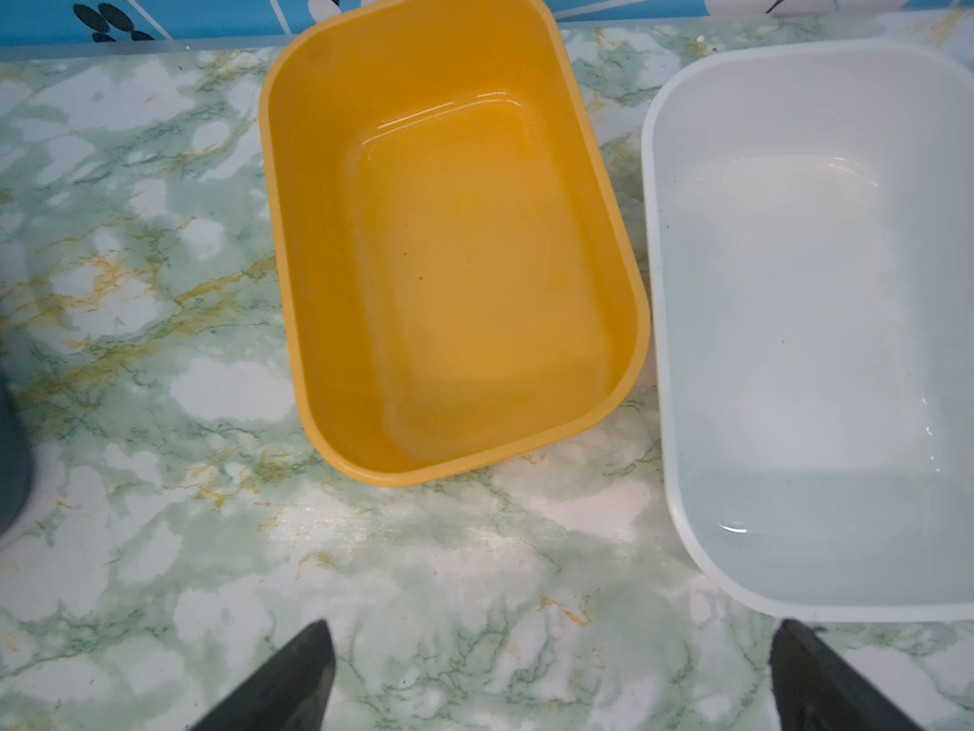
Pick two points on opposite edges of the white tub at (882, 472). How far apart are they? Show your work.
True size ≈ 24.4 cm
Edge pixels: (850, 42), (892, 620)
Size in pixels = √((892 − 850)² + (620 − 42)²) = 580 px
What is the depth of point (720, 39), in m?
0.304
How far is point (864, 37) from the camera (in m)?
0.296
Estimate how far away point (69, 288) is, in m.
0.292
